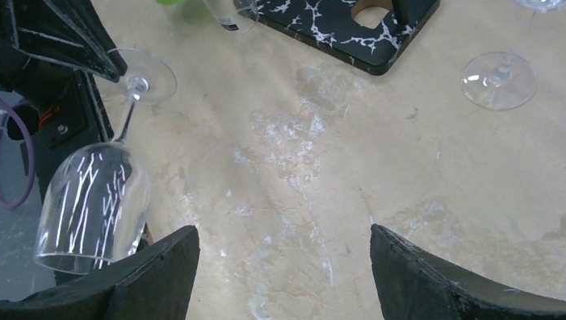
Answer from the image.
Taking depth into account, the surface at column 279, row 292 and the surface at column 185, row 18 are 17.4 inches apart.
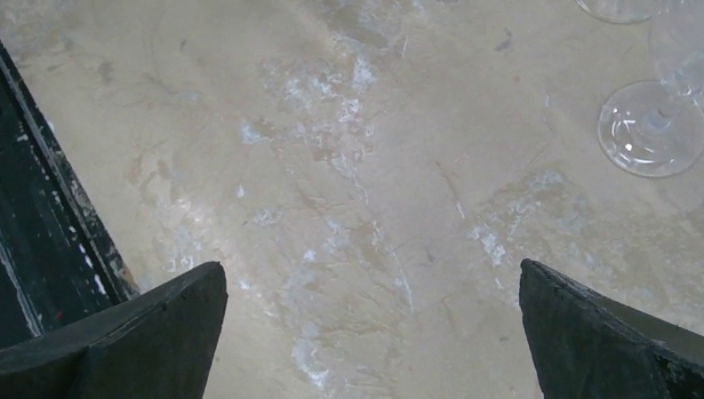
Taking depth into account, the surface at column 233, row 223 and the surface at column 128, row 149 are 4.8 inches apart.
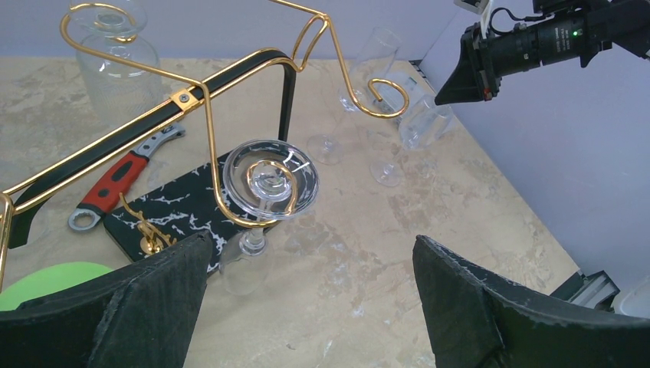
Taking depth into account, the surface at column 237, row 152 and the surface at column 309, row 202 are 2.5 inches apart.
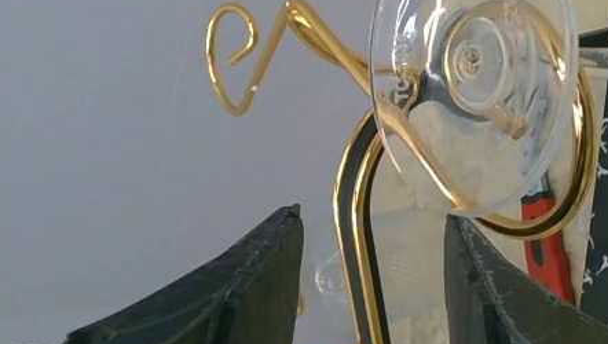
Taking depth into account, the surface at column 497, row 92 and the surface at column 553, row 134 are 0.7 inches apart.
